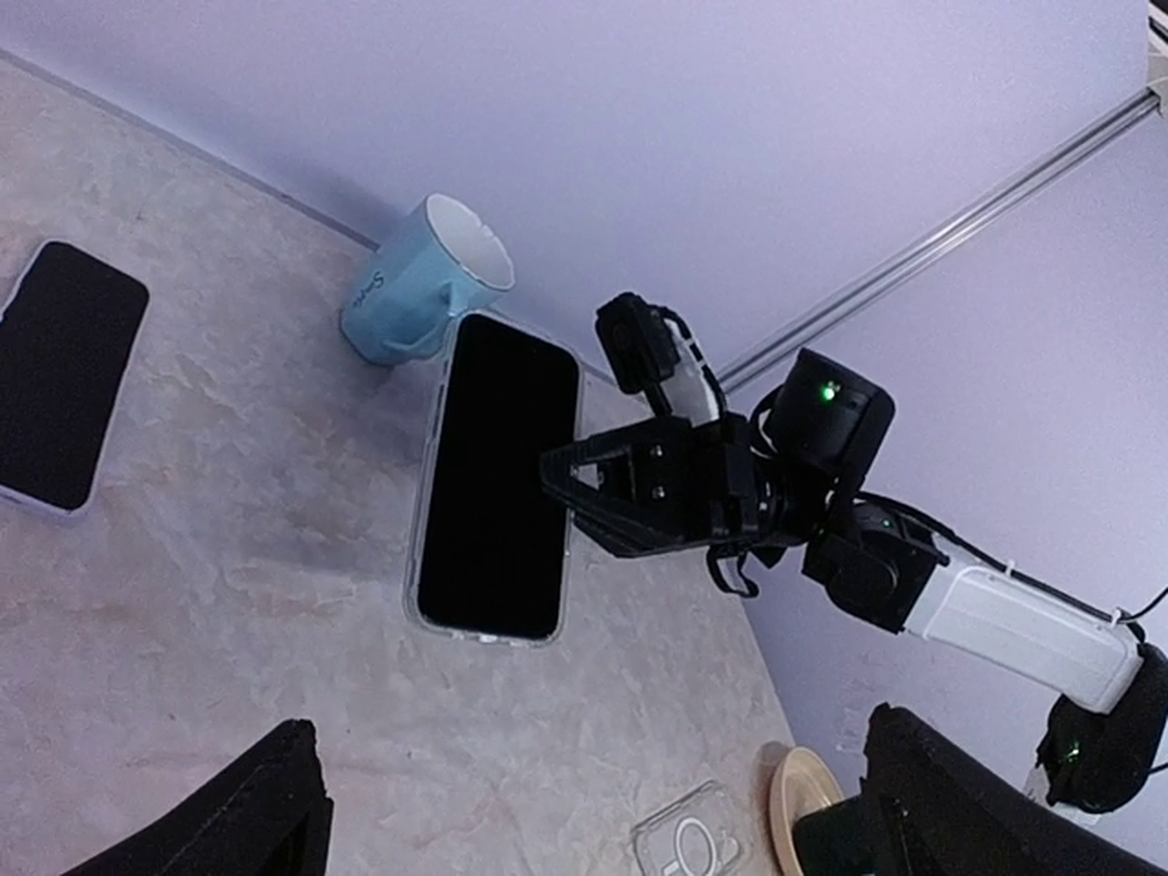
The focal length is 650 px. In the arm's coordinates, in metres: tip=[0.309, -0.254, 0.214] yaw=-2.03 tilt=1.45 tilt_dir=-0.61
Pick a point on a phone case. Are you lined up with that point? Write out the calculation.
Phone case: pixel (415, 615)
Spot straight below the gripper: (174, 857)
Error right in the picture ≈ 0.037 m
Error up in the picture ≈ 0.110 m
Picture right, in the arm's axes = (cos(yaw), sin(yaw)) = (cos(-2.03), sin(-2.03)) = (-0.443, -0.896)
Picture up, in the arm's axes = (-sin(yaw), cos(yaw)) = (0.896, -0.443)
Move = error right · picture right + error up · picture up = 0.037 · (-0.443, -0.896) + 0.110 · (0.896, -0.443) = (0.082, -0.082) m
Goal = tip + move = (0.309, -0.254) + (0.082, -0.082) = (0.391, -0.336) m
Length of the move = √(0.082² + (-0.082)²) = 0.116 m
Lined up (within 0.02 m)? 0.116 ≥ 0.02, so no
